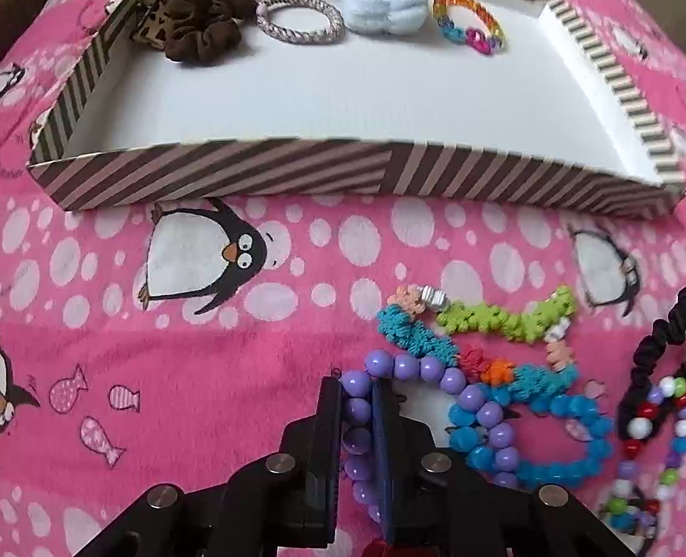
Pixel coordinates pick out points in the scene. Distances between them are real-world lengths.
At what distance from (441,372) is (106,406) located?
0.407 feet

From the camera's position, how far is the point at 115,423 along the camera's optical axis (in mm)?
114

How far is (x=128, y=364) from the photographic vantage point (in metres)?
0.123

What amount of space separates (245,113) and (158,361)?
120mm

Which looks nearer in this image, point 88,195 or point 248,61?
point 88,195

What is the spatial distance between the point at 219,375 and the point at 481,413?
0.305 feet

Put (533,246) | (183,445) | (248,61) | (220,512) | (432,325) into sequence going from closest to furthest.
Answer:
(220,512) < (183,445) < (432,325) < (533,246) < (248,61)

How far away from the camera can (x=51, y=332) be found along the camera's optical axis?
0.403ft

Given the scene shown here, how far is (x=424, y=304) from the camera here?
0.136 m

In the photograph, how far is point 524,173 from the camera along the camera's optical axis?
0.460 ft

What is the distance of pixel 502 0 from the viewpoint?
24.5 centimetres

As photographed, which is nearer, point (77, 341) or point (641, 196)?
point (77, 341)

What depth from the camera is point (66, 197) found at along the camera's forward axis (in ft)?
0.429

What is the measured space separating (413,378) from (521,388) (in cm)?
4.1

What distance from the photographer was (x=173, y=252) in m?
0.142

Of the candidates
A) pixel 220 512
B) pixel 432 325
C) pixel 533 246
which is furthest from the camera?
pixel 533 246

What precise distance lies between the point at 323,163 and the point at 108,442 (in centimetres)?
12.9

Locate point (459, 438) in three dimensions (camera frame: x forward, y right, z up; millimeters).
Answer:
(120, 40, -55)

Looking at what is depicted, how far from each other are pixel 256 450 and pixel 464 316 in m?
0.089

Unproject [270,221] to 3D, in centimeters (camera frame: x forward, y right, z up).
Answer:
(15.0, -2.9, 2.3)

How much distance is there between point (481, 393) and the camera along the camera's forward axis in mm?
124

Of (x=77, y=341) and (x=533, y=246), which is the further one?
(x=533, y=246)

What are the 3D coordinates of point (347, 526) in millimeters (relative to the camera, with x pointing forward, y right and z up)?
(110, 1, -84)
